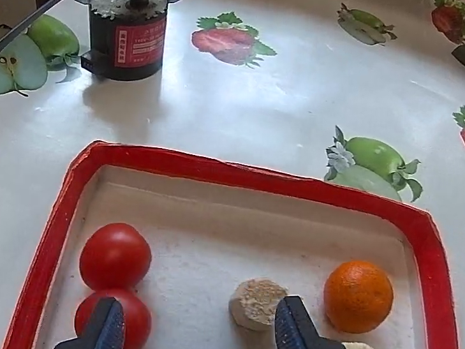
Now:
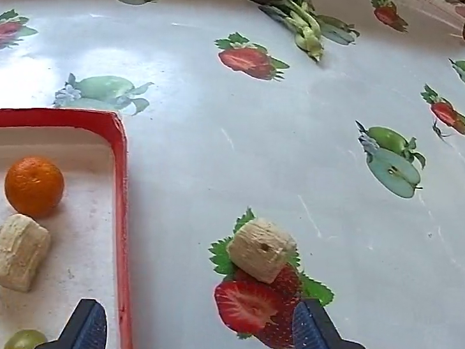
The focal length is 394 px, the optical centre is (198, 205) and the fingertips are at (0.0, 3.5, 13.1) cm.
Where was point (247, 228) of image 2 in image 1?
out of view
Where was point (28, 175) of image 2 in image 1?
[369, 292]
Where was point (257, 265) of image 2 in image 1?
out of view
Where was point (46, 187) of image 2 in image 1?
[384, 308]
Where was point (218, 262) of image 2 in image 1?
out of view
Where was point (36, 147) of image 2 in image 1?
[329, 227]
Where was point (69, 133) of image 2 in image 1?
[373, 222]
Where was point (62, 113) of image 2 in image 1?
[371, 200]
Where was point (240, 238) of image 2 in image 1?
out of view
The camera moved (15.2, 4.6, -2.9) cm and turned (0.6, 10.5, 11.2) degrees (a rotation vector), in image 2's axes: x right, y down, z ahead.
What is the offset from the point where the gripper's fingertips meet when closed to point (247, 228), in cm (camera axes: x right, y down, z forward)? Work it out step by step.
In image 1: out of view, so can't triangulate
Depth ≈ 21.6 cm
Right of the camera = (x - centre x) × depth / focal length = (247 - 198) × 21.6 / 394 = 2.7 cm
Down from the camera = (y - centre y) × depth / focal length = (228 - 205) × 21.6 / 394 = 1.3 cm
From the fingertips = (right, down, depth) - fingertips = (2.7, 1.3, 21.6) - (0.0, 3.5, 13.1) = (2.7, -2.2, 8.5) cm
Between the fingers? no
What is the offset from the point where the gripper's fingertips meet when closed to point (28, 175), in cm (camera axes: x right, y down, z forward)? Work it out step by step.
In image 1: (369, 292)
Lens distortion: too large to triangulate
Depth ≈ 20.9 cm
Right of the camera ≈ -9.6 cm
Down from the camera ≈ -1.7 cm
From the fingertips = (right, down, depth) - fingertips = (-9.6, -1.7, 20.9) - (0.0, 3.5, 13.1) = (-9.6, -5.2, 7.8) cm
Between the fingers? no
